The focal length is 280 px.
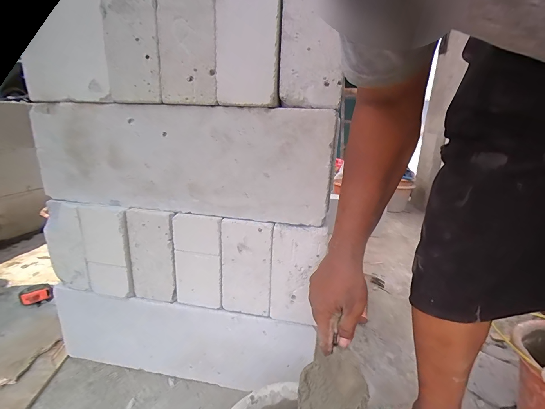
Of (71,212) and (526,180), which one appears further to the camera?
(71,212)

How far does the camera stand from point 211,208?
53.5 cm

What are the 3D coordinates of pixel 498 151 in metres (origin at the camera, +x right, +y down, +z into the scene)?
(0.279, -0.065, 0.347)

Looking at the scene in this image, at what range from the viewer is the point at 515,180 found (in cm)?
34.4

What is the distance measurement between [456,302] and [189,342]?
1.715ft

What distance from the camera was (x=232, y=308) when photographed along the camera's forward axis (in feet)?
1.887

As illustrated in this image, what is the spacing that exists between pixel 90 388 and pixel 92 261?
29.3cm

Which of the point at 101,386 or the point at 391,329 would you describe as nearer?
the point at 101,386

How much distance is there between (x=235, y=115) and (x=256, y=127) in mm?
41

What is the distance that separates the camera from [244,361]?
591 mm

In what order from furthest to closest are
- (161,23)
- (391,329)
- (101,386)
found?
(391,329), (101,386), (161,23)

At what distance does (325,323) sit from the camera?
0.414 m

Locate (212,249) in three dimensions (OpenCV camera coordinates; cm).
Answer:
(-11.7, 8.8, 54.7)

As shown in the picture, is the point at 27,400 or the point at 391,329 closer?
the point at 27,400

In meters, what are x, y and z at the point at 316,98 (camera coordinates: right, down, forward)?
(0.071, -0.169, 0.451)

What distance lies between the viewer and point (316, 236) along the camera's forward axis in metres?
0.496

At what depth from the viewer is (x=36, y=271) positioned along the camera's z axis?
111.6cm

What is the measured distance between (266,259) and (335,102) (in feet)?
0.978

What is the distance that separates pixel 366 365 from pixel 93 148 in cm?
78.7

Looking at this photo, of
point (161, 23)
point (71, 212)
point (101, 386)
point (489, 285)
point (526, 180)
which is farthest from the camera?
point (101, 386)

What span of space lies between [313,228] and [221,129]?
0.239 metres

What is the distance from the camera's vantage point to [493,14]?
18.3 cm

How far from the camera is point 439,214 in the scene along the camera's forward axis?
39.6 centimetres
